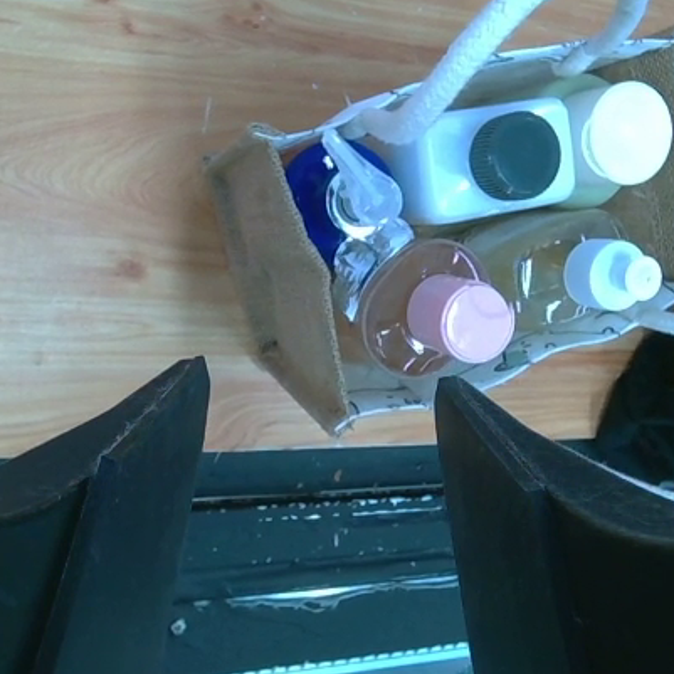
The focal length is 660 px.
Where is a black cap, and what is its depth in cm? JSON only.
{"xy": [516, 153], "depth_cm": 26.0}
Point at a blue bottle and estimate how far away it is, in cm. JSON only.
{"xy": [315, 179], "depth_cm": 27.5}
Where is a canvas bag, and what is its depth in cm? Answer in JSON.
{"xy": [281, 273], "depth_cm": 31.1}
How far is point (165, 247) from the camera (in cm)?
40.0
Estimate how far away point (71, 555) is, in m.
0.074
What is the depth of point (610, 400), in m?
0.502
